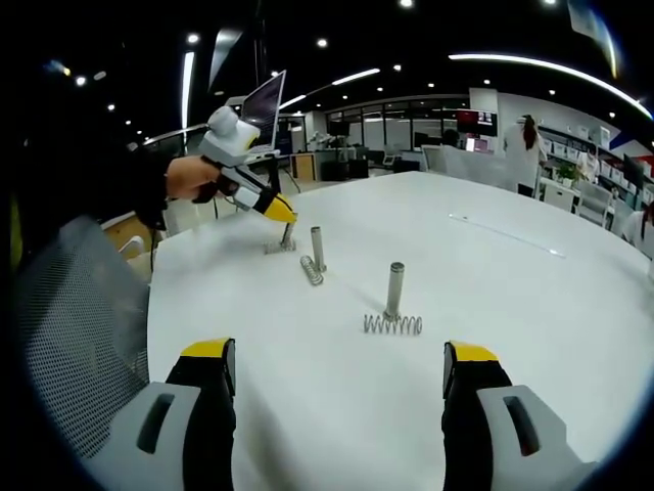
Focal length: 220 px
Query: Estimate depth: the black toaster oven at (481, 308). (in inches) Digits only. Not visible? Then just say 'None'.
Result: None
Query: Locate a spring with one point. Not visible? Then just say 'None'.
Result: (393, 323)
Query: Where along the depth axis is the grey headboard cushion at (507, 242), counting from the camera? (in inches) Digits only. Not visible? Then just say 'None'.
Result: None
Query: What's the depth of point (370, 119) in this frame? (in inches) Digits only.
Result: 207.0
